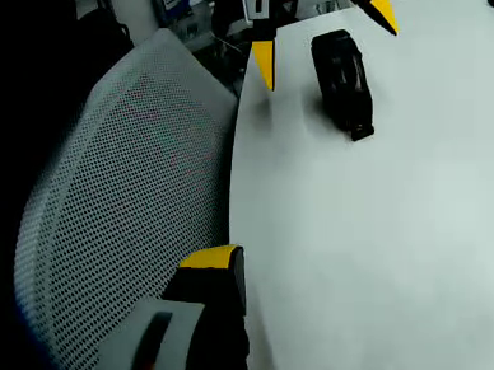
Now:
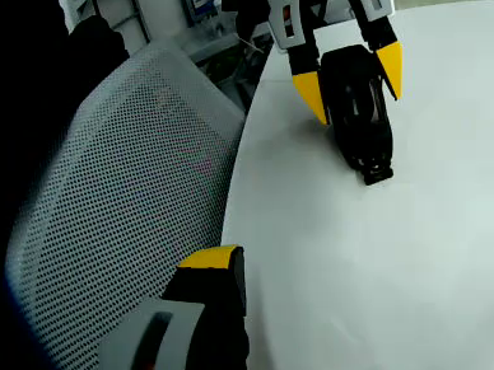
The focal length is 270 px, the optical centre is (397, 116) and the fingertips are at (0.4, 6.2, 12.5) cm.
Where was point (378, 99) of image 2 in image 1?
[361, 72]
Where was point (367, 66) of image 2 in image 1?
[350, 45]
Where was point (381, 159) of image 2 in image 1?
[364, 125]
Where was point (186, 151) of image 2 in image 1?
[187, 138]
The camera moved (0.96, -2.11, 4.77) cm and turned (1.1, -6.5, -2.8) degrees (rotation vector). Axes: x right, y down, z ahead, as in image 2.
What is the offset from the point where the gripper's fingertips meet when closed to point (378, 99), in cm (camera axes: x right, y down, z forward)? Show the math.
Same point in image 1: (361, 72)
Lens distortion: too large to triangulate
Estimated depth ~ 20.3 cm
Right of the camera = (x - centre x) * depth / focal length = (378 - 397) * 20.3 / 270 = -1.4 cm
Down from the camera = (y - centre y) * depth / focal length = (99 - 116) * 20.3 / 270 = -1.3 cm
From the fingertips = (right, down, depth) - fingertips = (-1.4, -1.3, 20.3) - (0.4, 6.2, 12.5) = (-1.8, -7.5, 7.8) cm
Is that point where the fingertips would close? no
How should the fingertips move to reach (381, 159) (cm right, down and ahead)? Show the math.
Same point in image 1: (364, 125)
Lens distortion: small
Without the rotation = (364, 125) rotated by (-1.1, 6.5, 2.8) degrees = (394, 129)
Shift in y = 129 - 159 = -30 px
Pixels from centre = 129 - 116 = 13 px
Depth = (focal length * move down - pixels from centre * move ahead) / shift = (270 * (-2.11) - 13 * 4.77) / (-30) = (-569.7 - 62.01) / (-30) = -631.71 / (-30) = 21.1 cm
Right of the camera = (x - centre x) * depth / focal length = (381 - 397) * 21.1 / 270 = -1.3 cm
Down from the camera = (y - centre y) * depth / focal length = (159 - 116) * 21.1 / 270 = 3.4 cm
From the fingertips = (right, down, depth) - fingertips = (-1.3, 3.4, 21.1) - (0.4, 6.2, 12.5) = (-1.7, -2.8, 8.6) cm
Is that point where the fingertips would close? no
